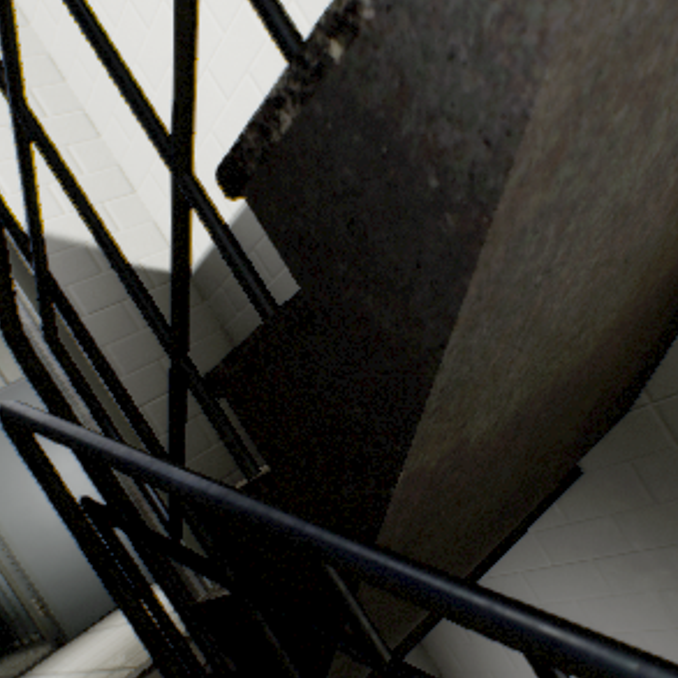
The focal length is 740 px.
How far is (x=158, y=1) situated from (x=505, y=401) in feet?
9.33

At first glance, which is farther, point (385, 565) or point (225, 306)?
point (225, 306)

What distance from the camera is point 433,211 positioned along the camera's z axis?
27.7 inches

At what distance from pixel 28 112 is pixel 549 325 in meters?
0.93

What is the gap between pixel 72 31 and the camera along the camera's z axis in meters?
3.84

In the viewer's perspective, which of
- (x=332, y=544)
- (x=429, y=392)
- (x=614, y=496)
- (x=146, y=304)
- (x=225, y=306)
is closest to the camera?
(x=429, y=392)

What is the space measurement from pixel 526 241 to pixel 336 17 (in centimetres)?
28

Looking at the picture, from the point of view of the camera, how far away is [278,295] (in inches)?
138

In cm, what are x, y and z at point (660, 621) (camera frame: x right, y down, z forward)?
(121, 107, 263)

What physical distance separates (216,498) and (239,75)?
7.82 feet

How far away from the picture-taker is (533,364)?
1071 millimetres

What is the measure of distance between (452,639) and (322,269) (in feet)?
10.7

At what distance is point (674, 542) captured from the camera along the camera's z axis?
245 cm

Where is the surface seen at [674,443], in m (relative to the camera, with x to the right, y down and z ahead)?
(1.09, 0.34, 2.31)

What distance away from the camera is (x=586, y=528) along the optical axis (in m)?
2.71

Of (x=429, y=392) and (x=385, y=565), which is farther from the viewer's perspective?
(x=385, y=565)

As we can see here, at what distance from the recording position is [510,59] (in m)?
0.59

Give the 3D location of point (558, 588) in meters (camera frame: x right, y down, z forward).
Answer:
(0.92, 1.04, 2.95)

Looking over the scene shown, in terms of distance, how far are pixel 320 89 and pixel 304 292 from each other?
0.24 m

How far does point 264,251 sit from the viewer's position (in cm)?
345

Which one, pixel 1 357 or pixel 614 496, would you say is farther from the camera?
pixel 1 357

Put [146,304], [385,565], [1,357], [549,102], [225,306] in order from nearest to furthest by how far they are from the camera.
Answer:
[549,102] < [385,565] < [146,304] < [225,306] < [1,357]

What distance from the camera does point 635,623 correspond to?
2.72 m
